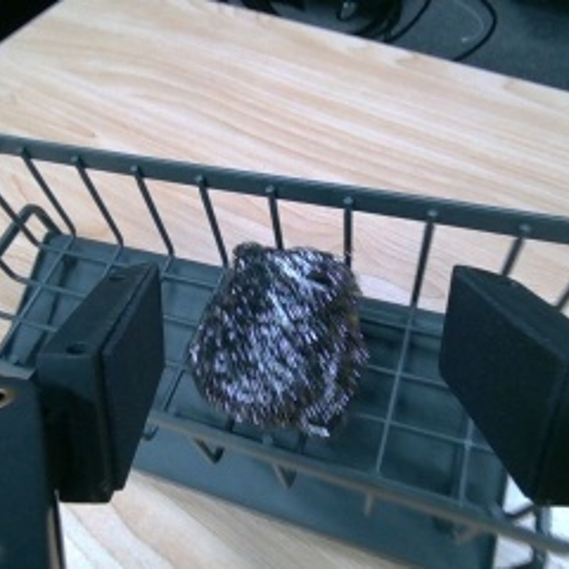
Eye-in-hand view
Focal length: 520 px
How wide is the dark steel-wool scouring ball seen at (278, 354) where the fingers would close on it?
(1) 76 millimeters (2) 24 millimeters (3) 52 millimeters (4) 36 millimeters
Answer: 3
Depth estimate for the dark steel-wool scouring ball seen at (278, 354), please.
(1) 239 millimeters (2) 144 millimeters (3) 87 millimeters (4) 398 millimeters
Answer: 2
